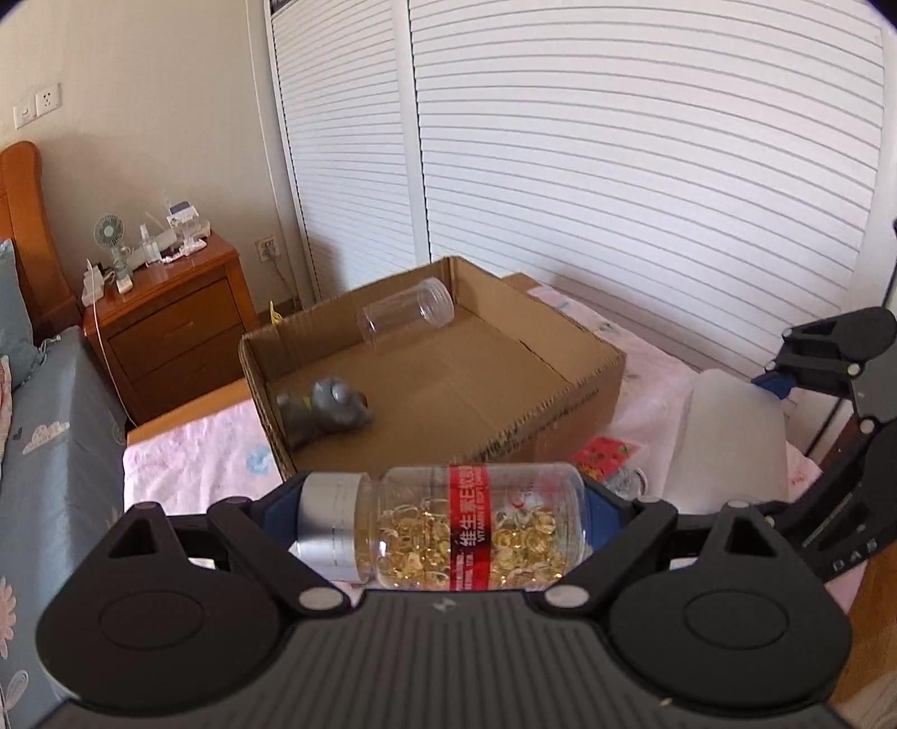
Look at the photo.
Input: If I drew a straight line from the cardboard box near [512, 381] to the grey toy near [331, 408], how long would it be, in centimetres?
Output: approx 16.1 centimetres
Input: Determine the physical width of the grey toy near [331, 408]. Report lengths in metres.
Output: 0.041 metres wide.
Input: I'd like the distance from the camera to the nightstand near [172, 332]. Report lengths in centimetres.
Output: The camera is 94.0 centimetres from the nightstand near [172, 332].
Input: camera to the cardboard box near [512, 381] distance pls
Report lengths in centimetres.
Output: I'd estimate 37.4 centimetres.
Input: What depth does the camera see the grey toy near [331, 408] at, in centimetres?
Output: 31.6 centimetres from the camera.
